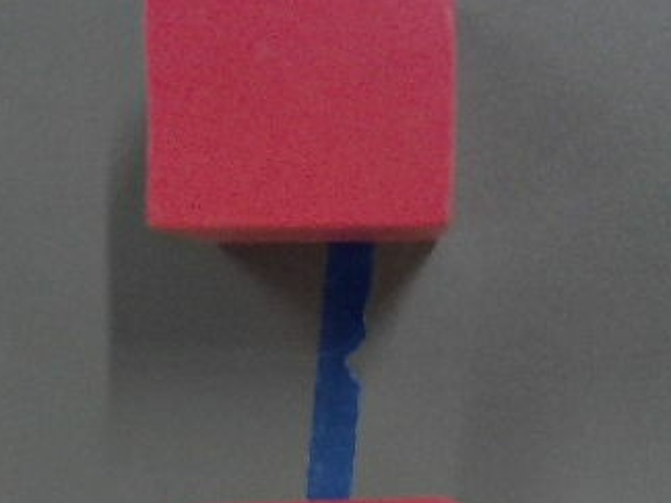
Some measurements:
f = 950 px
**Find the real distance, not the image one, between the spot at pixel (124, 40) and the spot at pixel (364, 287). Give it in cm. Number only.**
7.5

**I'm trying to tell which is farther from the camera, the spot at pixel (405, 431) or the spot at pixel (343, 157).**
spot at pixel (405, 431)

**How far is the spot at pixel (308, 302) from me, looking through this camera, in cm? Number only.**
20.5

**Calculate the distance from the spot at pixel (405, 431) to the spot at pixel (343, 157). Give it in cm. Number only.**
7.3

